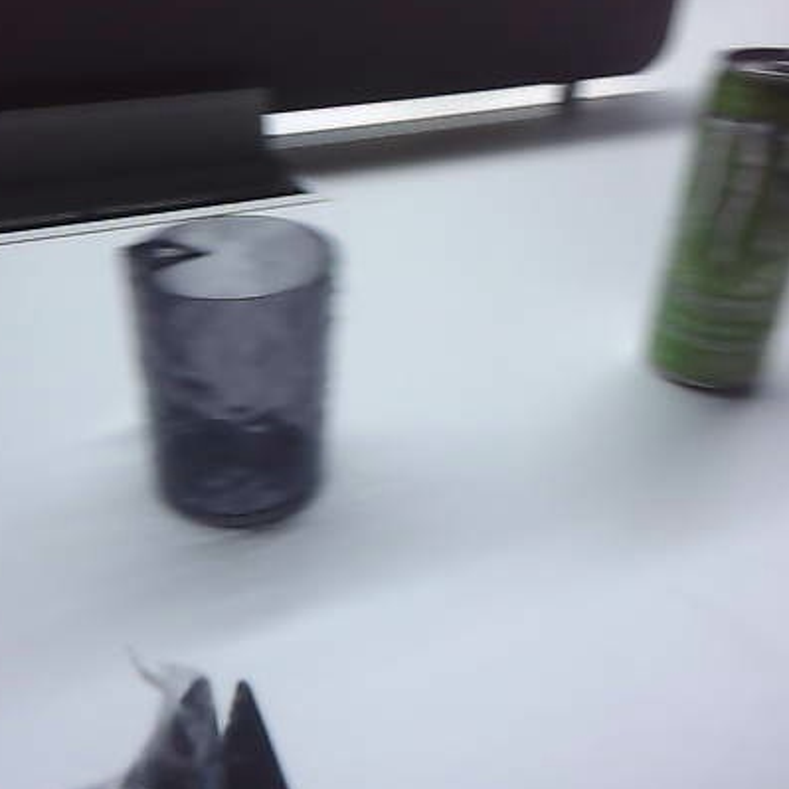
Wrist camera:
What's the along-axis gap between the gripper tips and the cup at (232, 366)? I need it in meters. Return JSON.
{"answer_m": 0.202}
